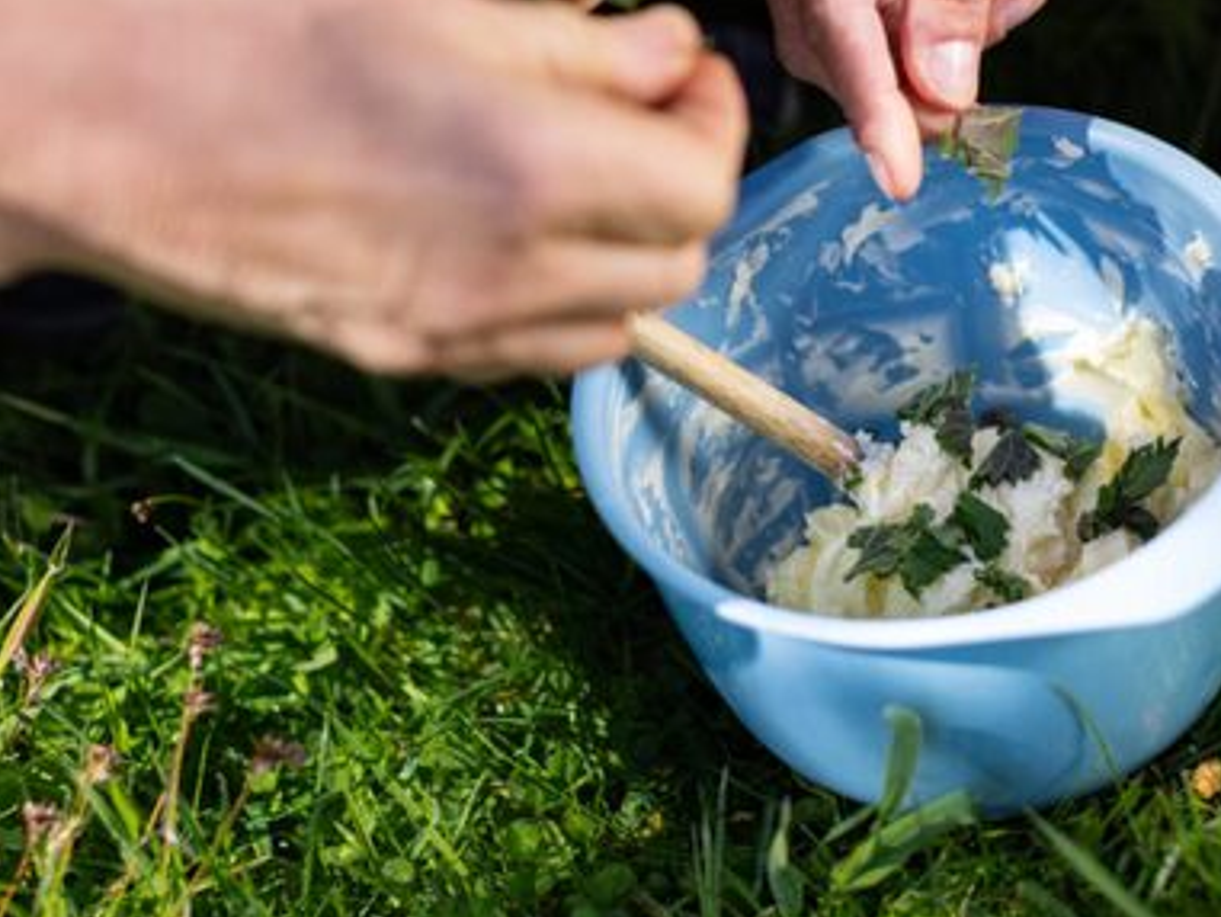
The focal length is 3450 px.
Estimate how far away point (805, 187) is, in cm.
94.8
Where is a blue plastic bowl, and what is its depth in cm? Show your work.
Pixel: (870, 354)
Edges: (748, 726), (1190, 161)
Size in the image = √((1190 - 748)² + (726 - 161)²) = 717 px
Real size ≈ 19.1 cm
Distance = focal length × real size / size in the image = 3450 × 19.1 / 717 = 91.9 cm
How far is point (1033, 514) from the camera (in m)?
0.919
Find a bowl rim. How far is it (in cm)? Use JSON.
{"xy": [1084, 594], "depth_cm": 80.9}
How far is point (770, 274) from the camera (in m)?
0.961
